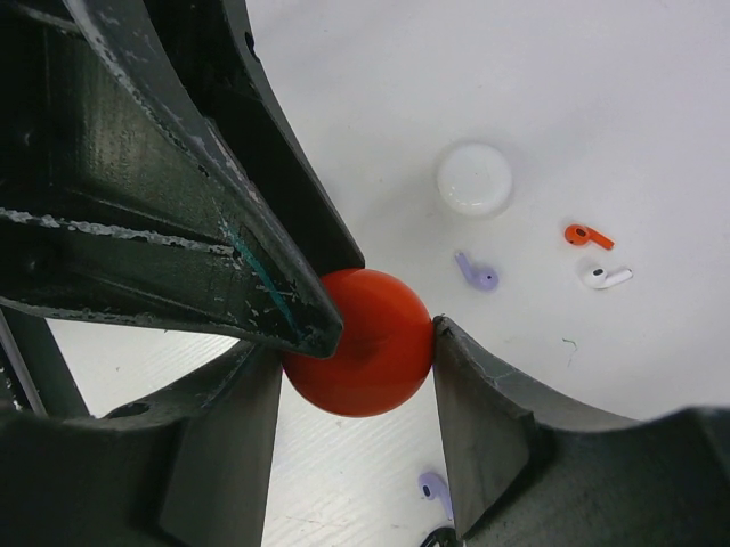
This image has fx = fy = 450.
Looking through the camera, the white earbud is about 0.28 m away.
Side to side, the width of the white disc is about 0.05 m.
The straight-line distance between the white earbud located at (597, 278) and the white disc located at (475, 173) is 0.10 m.
